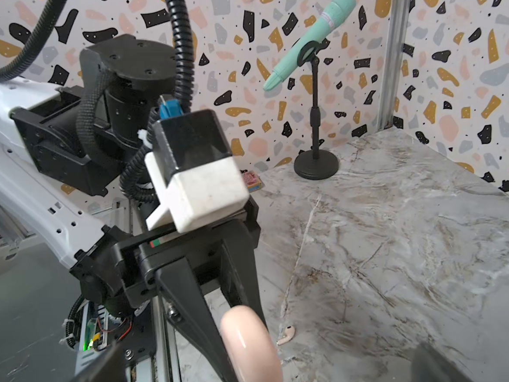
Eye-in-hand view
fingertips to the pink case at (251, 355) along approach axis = 39 mm
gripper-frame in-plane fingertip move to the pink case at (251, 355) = 8 mm to the left, then 52 mm down
